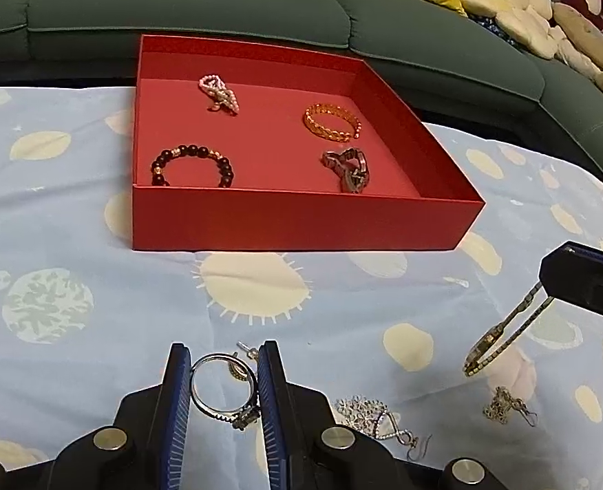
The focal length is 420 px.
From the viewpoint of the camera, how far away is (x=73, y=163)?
0.272m

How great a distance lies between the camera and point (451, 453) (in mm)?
202

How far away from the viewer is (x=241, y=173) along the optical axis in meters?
0.316

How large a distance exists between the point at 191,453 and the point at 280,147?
25.9 cm

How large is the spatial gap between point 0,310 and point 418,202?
25.5 centimetres

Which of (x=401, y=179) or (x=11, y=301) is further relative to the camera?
(x=401, y=179)

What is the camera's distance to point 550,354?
274mm

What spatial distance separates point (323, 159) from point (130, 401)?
0.291 m

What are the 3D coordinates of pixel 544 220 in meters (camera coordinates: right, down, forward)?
(0.268, -0.027, 0.412)

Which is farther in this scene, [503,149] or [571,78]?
[571,78]

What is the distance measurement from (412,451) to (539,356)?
0.139 meters

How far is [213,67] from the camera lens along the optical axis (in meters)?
0.398

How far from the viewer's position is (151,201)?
8.32 inches

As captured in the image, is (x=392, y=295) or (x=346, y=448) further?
(x=392, y=295)

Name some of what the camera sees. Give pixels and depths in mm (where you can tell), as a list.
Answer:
- pink bead bracelet (218, 93)
- dark bead bracelet (191, 169)
- amber bangle (331, 121)
- thin silver hoop (208, 387)
- red box (293, 221): 251 mm
- gold chain (506, 407)

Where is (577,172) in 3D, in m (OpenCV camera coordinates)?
(0.440, -0.112, 0.564)

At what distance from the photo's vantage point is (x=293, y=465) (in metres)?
0.074

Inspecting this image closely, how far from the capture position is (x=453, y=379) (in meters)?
0.236
